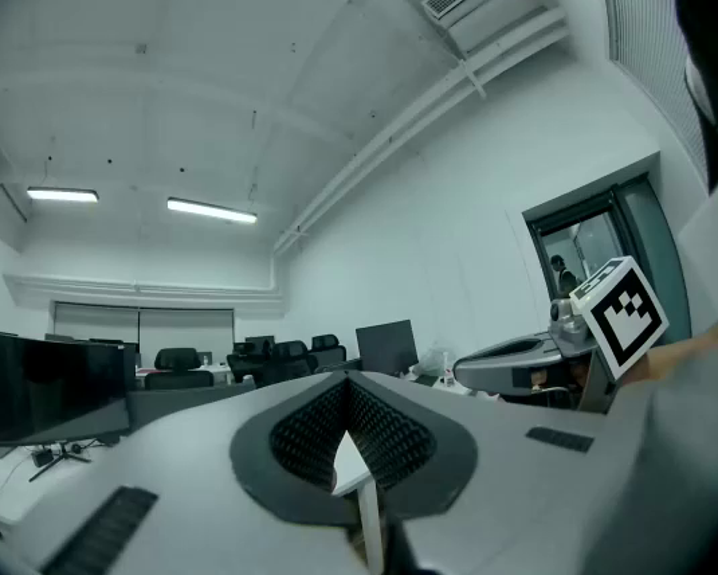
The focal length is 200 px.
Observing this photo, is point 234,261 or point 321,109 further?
point 234,261

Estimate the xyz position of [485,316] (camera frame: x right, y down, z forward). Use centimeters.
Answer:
(99.0, 23.8, 147.3)

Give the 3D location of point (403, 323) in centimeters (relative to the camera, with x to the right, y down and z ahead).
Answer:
(35.3, 28.5, 160.1)

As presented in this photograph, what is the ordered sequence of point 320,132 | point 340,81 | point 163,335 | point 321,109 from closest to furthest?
1. point 340,81
2. point 321,109
3. point 320,132
4. point 163,335

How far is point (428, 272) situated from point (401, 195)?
88.8cm

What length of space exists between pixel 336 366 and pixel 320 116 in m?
2.419

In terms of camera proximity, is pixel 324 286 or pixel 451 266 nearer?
pixel 451 266

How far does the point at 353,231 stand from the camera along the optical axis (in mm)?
2591

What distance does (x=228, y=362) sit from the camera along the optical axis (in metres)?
2.208

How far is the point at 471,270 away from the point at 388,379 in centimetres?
171.9

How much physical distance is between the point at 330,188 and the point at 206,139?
166.5 cm

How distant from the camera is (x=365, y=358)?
1241 millimetres

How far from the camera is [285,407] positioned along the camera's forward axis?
0.073 metres

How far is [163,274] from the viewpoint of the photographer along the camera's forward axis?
247.3cm

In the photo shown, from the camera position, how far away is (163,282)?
2.454 m

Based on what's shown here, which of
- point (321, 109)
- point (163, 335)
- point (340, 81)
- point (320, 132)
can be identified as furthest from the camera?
point (163, 335)

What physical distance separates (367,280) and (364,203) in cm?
98.7

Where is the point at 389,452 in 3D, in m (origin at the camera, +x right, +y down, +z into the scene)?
(0.014, 0.072, 0.076)

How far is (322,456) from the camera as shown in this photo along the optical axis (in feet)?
0.280

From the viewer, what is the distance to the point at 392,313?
2.139 metres

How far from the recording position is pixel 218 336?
3.286 metres

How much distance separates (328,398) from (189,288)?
3660mm

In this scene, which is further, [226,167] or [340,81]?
[226,167]
